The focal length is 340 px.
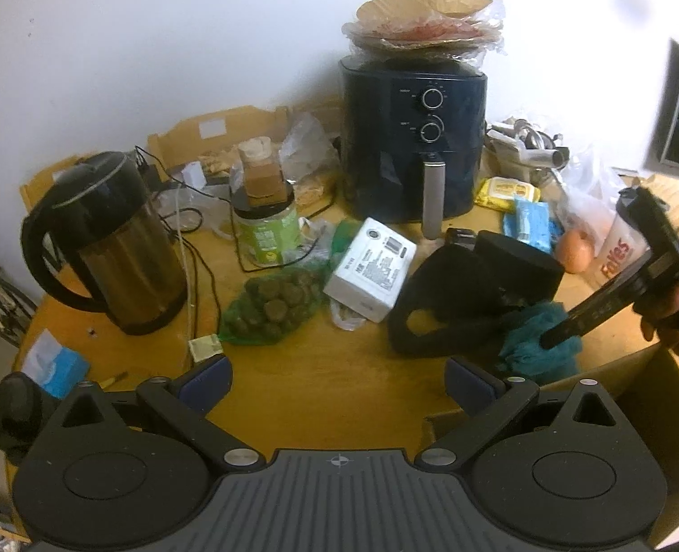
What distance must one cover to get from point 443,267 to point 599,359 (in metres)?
0.278

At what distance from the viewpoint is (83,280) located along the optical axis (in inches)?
13.99

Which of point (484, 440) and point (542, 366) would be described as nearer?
point (484, 440)

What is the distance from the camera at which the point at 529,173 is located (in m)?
0.572

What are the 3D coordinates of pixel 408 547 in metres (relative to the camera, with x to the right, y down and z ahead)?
(0.010, 0.039, 0.036)

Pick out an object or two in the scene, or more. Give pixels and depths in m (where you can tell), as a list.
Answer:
- green net bag (269, 310)
- shaker bottle (615, 252): 0.378 m
- white box (368, 270): 0.417 m
- pouf (534, 351): 0.291 m
- kettle (108, 243): 0.340 m
- cardboard box (646, 405)

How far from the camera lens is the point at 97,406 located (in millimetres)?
65

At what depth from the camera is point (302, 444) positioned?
12.84 inches

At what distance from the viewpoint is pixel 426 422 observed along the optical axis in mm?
178

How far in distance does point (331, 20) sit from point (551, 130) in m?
0.579

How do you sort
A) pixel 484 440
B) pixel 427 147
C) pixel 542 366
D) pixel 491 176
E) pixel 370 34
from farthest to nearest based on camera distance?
pixel 491 176
pixel 427 147
pixel 370 34
pixel 542 366
pixel 484 440

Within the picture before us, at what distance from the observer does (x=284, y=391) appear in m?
0.373

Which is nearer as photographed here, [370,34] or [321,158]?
[370,34]

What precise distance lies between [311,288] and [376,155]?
0.225m

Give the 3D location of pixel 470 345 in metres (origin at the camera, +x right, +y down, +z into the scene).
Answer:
(0.138, 0.073, 0.328)

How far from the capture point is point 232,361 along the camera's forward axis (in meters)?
0.404

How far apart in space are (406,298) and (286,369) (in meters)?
0.174

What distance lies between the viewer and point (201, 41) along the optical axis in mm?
607
